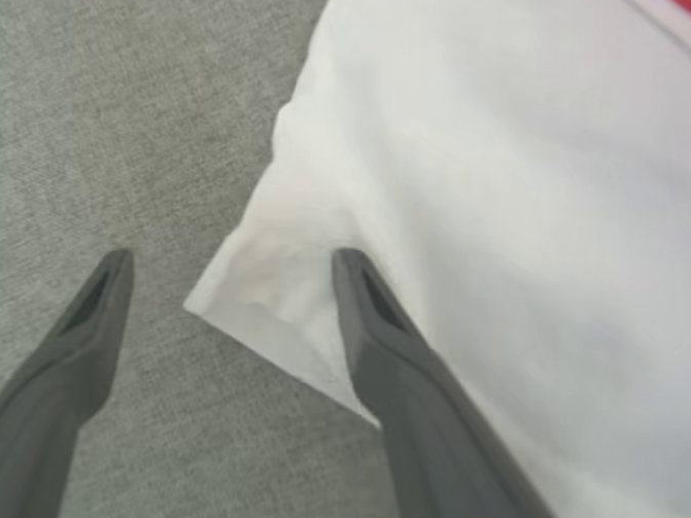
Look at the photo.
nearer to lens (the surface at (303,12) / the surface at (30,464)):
The surface at (30,464)
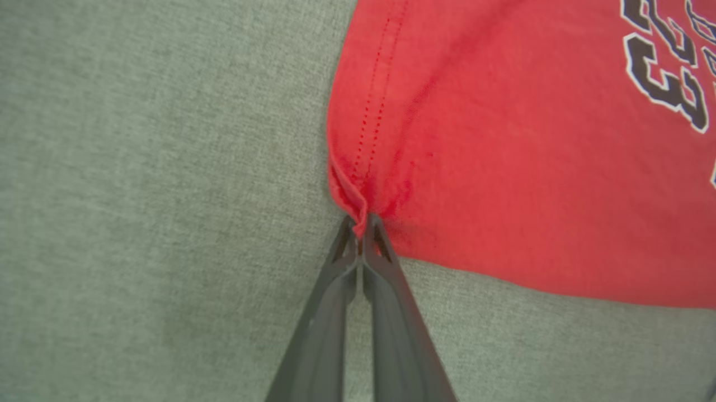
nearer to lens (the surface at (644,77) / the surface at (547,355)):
The surface at (547,355)
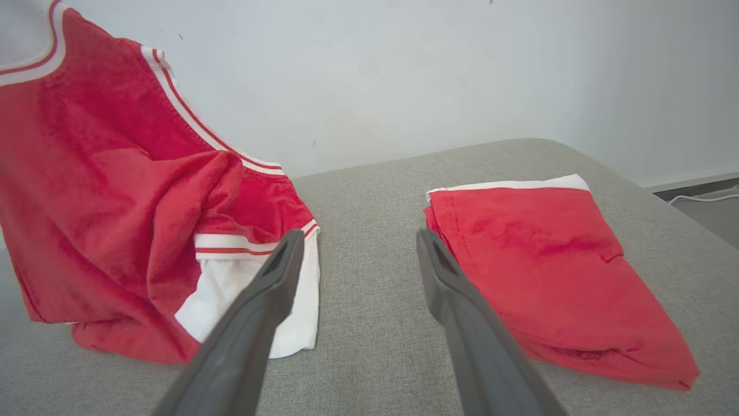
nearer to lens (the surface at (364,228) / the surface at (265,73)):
The surface at (364,228)
